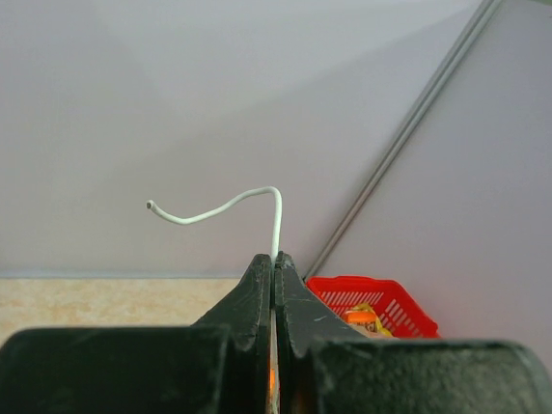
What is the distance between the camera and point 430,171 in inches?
38.13

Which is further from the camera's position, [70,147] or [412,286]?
[412,286]

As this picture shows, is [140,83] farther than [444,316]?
No

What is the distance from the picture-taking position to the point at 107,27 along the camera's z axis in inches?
22.92

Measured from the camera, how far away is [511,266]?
2.608ft

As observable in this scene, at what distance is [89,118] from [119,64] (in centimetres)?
11.0

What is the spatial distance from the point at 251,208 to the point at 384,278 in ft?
1.37

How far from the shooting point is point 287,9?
690 mm

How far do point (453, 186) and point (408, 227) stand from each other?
0.508 feet

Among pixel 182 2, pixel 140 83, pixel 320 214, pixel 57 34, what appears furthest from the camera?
pixel 320 214

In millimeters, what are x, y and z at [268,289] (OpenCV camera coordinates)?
(-2, 23, 103)

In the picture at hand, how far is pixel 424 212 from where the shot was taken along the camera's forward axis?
0.97 meters

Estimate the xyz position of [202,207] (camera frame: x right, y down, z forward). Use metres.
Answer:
(-0.175, 0.000, 0.891)

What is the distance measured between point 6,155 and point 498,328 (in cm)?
101.3

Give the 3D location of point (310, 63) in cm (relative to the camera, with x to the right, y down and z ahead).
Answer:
(7.0, -29.6, 78.1)

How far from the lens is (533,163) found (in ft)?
2.57

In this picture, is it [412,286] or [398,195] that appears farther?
[398,195]

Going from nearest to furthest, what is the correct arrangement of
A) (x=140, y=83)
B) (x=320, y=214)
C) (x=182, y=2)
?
1. (x=182, y=2)
2. (x=140, y=83)
3. (x=320, y=214)

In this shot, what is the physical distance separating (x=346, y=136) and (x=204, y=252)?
0.47 m

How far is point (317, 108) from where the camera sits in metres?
0.86

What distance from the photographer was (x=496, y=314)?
80.8 centimetres

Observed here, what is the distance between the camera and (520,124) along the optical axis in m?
0.81

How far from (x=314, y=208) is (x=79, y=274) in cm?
61.8
